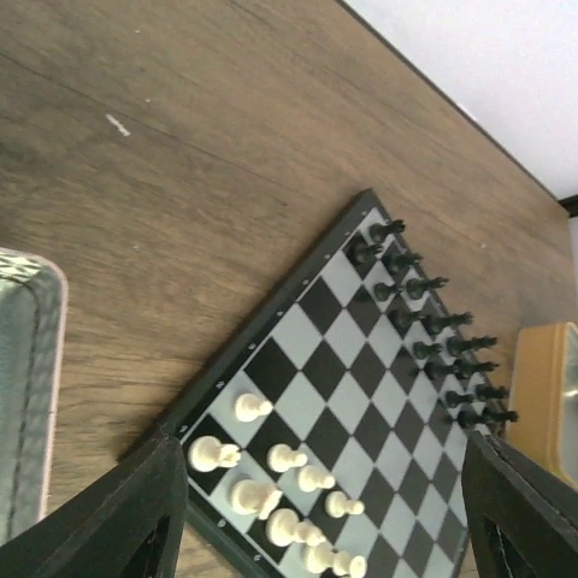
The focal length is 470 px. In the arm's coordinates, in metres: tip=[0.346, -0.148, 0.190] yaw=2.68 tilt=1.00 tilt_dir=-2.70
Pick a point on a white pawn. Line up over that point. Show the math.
White pawn: at (210, 454)
Spot straight below the gripper: (59, 448)
Gap right in the picture ≈ 0.067 m
Gap up in the picture ≈ -0.004 m
Picture right, in the arm's axes = (cos(yaw), sin(yaw)) = (cos(2.68), sin(2.68)) = (-0.895, 0.445)
Picture up, in the arm's axes = (-sin(yaw), cos(yaw)) = (-0.445, -0.895)
Move = gap right × picture right + gap up × picture up = 0.067 × (-0.895, 0.445) + (-0.004) × (-0.445, -0.895) = (-0.058, 0.033) m
Goal = tip + move = (0.346, -0.148) + (-0.058, 0.033) = (0.288, -0.115) m
Distance to move = √((-0.058)² + 0.033²) = 0.067 m
Lined up already (within 0.02 m)? 0.067 ≥ 0.02, so no
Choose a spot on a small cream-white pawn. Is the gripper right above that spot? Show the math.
Small cream-white pawn: at (340, 506)
Spot straight below the gripper: (59, 448)
Gap right in the picture ≈ 0.161 m
Gap up in the picture ≈ -0.038 m
Picture right, in the arm's axes = (cos(yaw), sin(yaw)) = (cos(2.68), sin(2.68)) = (-0.895, 0.445)
Picture up, in the arm's axes = (-sin(yaw), cos(yaw)) = (-0.445, -0.895)
Move = gap right × picture right + gap up × picture up = 0.161 × (-0.895, 0.445) + (-0.038) × (-0.445, -0.895) = (-0.127, 0.106) m
Goal = tip + move = (0.346, -0.148) + (-0.127, 0.106) = (0.219, -0.042) m
Distance to move = √((-0.127)² + 0.106²) = 0.165 m
Lined up (within 0.02 m)? 0.165 ≥ 0.02, so no
